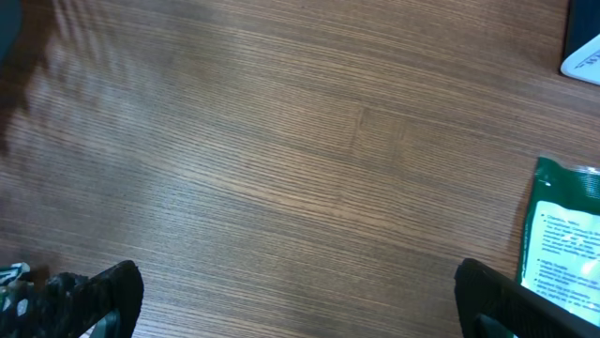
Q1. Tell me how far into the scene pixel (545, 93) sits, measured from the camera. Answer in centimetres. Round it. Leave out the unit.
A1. 27

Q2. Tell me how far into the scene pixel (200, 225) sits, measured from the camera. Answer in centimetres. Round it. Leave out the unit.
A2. 23

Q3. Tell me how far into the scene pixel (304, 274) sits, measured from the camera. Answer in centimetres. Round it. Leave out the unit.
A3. 23

